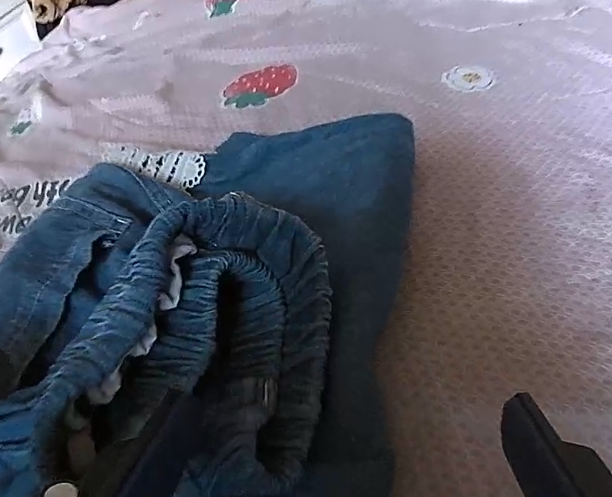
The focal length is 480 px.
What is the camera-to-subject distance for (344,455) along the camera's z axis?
0.122m

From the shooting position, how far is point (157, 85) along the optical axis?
391 millimetres

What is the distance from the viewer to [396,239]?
176 mm

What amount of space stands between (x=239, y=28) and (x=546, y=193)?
36.1 centimetres

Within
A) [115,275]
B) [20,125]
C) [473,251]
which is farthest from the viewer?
[20,125]

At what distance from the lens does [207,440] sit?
121mm

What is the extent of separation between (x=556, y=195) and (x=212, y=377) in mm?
167

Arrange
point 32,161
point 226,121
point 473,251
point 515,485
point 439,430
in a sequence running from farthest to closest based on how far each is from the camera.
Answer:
point 32,161, point 226,121, point 473,251, point 439,430, point 515,485

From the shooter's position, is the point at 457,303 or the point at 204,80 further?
the point at 204,80

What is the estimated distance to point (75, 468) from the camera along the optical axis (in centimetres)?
10.4

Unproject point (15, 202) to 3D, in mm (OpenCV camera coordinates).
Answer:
(-236, -40, 330)

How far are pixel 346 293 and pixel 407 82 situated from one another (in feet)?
0.623

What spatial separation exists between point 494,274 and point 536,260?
20mm

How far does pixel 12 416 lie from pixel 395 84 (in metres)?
0.279

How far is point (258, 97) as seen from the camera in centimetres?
32.5

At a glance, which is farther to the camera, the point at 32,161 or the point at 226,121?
the point at 32,161

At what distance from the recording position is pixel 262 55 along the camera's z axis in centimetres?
37.8

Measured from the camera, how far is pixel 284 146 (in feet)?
0.739

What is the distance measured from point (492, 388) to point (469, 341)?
21 mm

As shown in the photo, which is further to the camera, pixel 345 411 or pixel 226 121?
pixel 226 121

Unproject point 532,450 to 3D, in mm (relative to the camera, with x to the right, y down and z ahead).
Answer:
(46, 42, 83)

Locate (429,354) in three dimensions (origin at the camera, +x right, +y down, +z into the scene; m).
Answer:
(0.043, 0.037, 0.158)

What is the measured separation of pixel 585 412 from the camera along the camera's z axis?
0.407 feet
